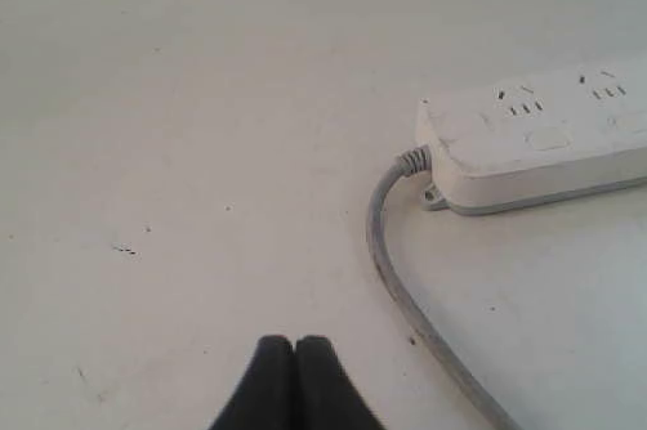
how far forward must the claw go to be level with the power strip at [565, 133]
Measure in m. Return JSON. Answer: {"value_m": 0.188}
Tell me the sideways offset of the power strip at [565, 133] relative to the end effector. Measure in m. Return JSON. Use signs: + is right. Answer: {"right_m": 0.128}
